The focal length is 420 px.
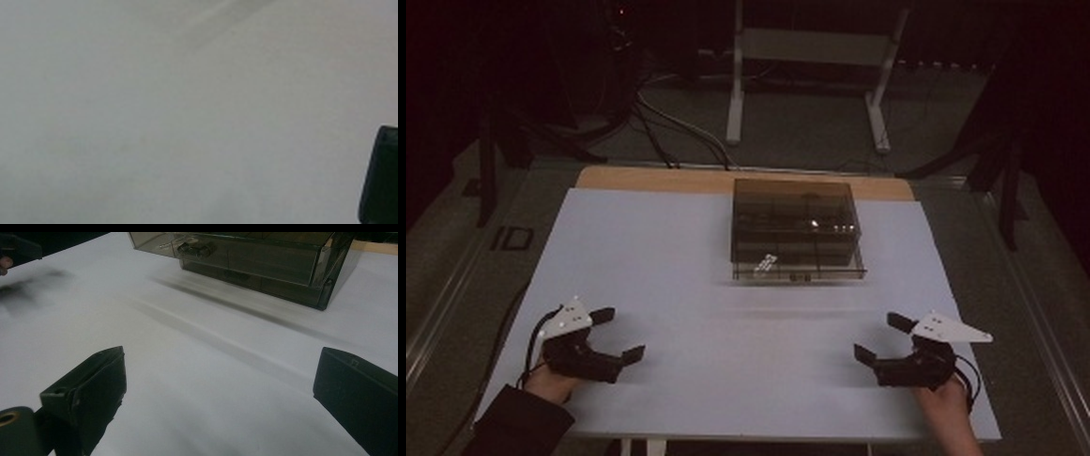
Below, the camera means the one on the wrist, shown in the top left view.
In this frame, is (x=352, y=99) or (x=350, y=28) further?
(x=350, y=28)

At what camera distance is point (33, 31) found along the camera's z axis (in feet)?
0.676

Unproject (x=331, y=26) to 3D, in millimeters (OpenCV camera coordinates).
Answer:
(84, -56, 296)

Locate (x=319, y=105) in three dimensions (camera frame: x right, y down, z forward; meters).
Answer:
(0.060, -0.003, 0.231)

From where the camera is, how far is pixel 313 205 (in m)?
0.182

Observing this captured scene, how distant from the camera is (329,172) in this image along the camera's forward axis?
198 mm

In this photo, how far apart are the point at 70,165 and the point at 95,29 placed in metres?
0.092

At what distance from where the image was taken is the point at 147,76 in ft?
0.681

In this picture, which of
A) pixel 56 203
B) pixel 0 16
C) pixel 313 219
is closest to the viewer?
pixel 56 203

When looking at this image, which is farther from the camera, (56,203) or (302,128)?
(302,128)

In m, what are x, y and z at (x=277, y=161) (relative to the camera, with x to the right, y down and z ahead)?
(0.033, 0.022, 0.193)

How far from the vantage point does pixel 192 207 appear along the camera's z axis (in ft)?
0.531

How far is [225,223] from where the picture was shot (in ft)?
0.531

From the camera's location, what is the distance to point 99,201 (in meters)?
0.150

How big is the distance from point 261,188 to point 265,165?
0.044ft

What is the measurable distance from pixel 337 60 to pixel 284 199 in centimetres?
11.9

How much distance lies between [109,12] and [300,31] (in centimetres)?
12.1

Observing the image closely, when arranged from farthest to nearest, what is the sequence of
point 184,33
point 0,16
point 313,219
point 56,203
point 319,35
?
point 319,35 > point 184,33 > point 0,16 > point 313,219 > point 56,203

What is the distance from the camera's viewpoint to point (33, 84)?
0.181 m

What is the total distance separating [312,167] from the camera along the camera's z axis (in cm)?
19.7

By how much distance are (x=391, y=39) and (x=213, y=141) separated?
17.4cm

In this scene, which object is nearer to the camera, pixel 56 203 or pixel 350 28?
pixel 56 203

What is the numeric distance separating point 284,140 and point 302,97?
0.036 metres
